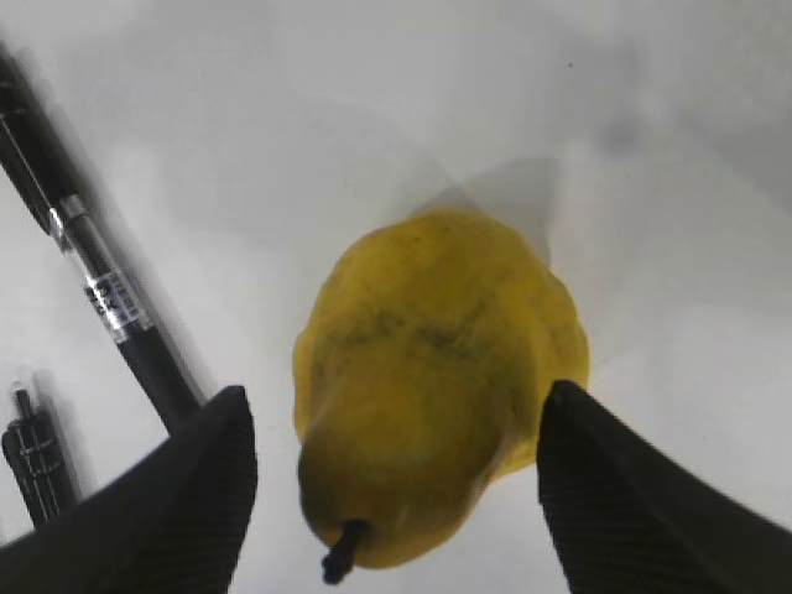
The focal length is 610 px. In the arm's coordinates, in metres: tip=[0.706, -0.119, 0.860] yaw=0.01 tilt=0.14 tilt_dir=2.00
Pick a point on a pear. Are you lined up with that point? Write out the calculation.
Pear: pixel (439, 373)
Going straight down, the gripper lands at: (392, 400)
Error right in the picture ≈ 0.009 m
Error up in the picture ≈ 0.009 m
Picture right, in the arm's axes = (cos(yaw), sin(yaw)) = (cos(0.01), sin(0.01)) = (1.000, 0.010)
Picture up, in the arm's axes = (-sin(yaw), cos(yaw)) = (-0.010, 1.000)
Move = error right × picture right + error up × picture up = 0.009 × (1.000, 0.010) + 0.009 × (-0.010, 1.000) = (0.009, 0.009) m
Target = tip + move = (0.706, -0.119) + (0.009, 0.009) = (0.715, -0.110) m
Distance to move = √(0.009² + 0.009²) = 0.013 m
Lined up (within 0.02 m)? 0.013 < 0.02, so yes
